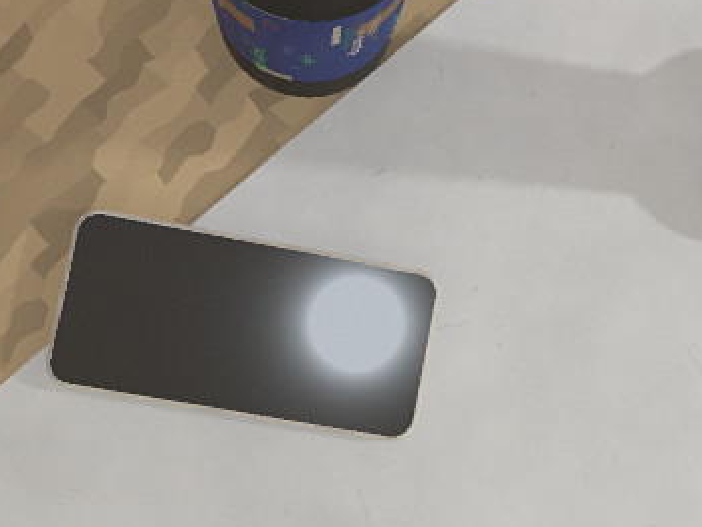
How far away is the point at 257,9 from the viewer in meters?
0.425

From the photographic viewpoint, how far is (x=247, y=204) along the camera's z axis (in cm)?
57.0

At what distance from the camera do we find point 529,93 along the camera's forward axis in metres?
0.576

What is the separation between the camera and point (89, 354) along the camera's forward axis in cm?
55.7

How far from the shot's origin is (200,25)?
0.574m

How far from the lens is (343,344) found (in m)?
0.561

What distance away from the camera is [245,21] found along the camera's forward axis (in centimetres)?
45.6

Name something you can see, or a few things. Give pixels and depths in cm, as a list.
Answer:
- phone [243, 326]: 56.0 cm
